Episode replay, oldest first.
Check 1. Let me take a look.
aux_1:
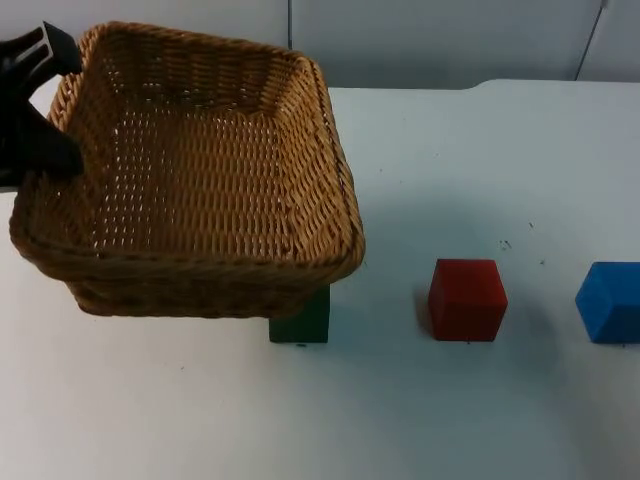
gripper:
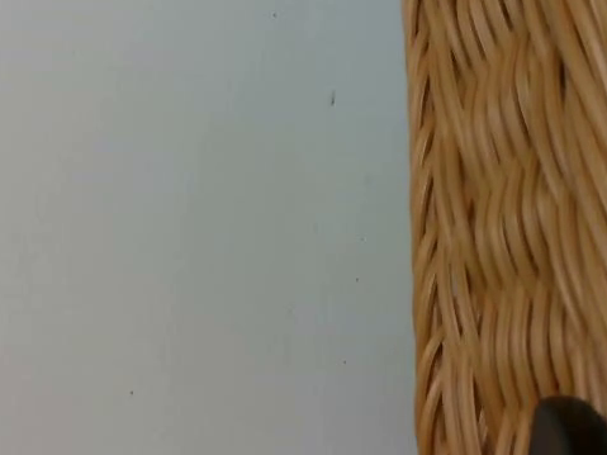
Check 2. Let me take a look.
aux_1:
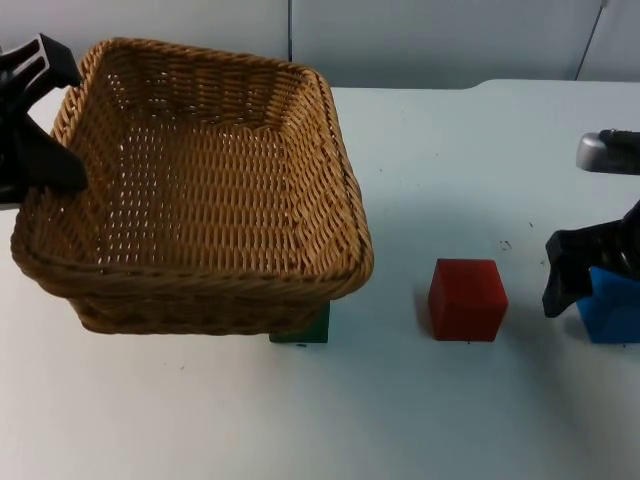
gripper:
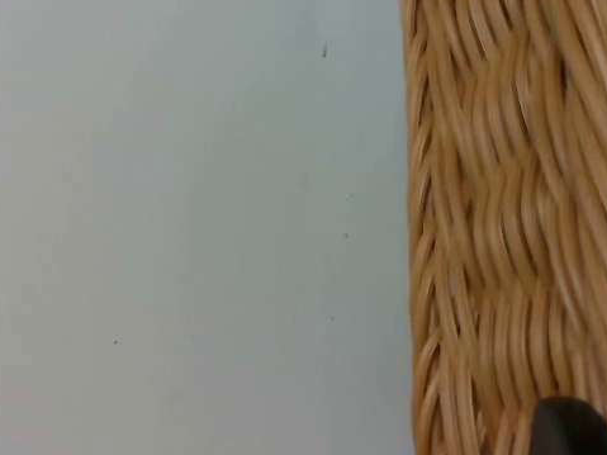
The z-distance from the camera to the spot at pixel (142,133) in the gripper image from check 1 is 30 centimetres.
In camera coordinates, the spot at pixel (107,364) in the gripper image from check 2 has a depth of 27 centimetres.
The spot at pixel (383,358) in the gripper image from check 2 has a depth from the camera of 33 centimetres.
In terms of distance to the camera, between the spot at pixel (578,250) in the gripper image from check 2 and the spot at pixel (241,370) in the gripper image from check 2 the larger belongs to the spot at pixel (241,370) in the gripper image from check 2.
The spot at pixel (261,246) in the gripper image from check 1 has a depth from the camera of 31 centimetres.
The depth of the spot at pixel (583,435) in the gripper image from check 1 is 10 centimetres.
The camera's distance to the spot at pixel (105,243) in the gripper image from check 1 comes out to 28 centimetres.
